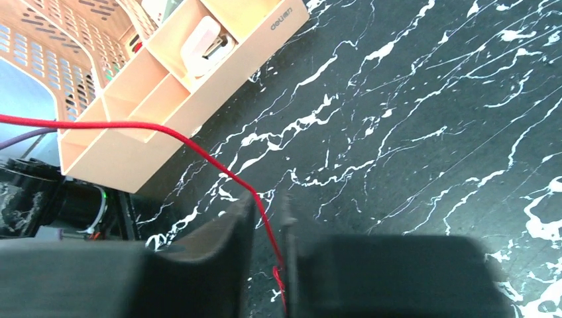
Q1. The surface at x=18, y=174 and the surface at x=502, y=226: distance, in mm? Use a full sentence.
A1. As the crow flies, the surface at x=18, y=174 to the surface at x=502, y=226 is 432 millimetres.

Q2. Checking: how far is the surface at x=220, y=75 from my camera right now, in mm? Use a full sentence.
A2. The depth of the surface at x=220, y=75 is 331 millimetres.

Q3. Next, the distance between the surface at x=220, y=75 and the surface at x=425, y=50. (in mm) Use a full sentence.
A3. A string stretched from the surface at x=220, y=75 to the surface at x=425, y=50 would measure 213 millimetres.

